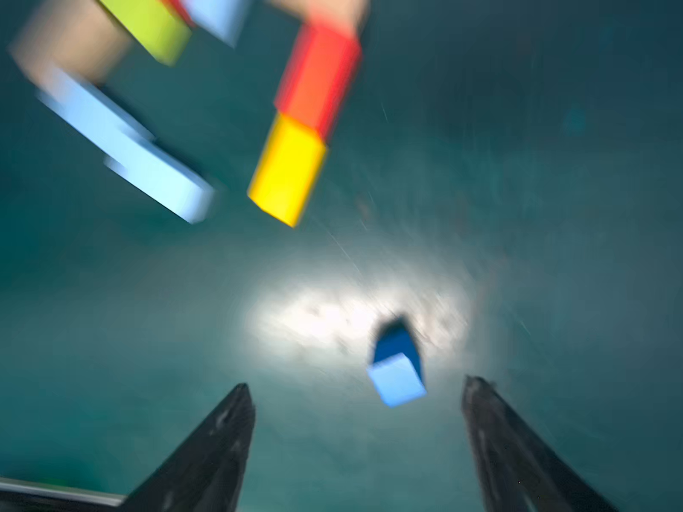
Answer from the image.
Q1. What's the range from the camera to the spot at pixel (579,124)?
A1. 17.0 centimeters.

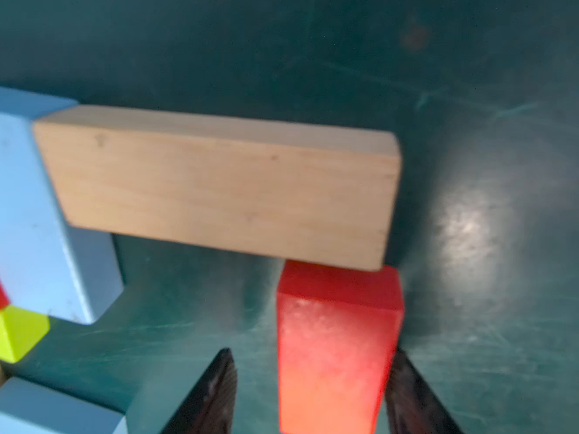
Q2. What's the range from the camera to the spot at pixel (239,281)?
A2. 9.0 centimeters.

